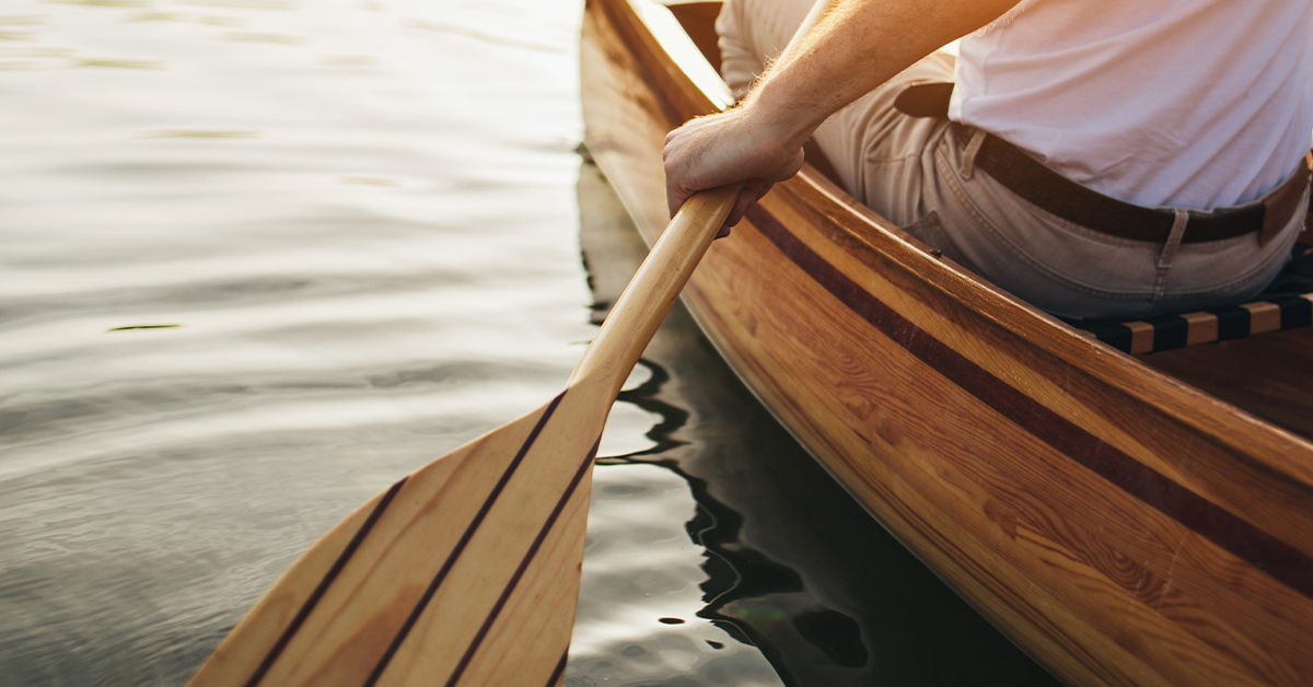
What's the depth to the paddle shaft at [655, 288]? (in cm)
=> That's 99.6 centimetres.
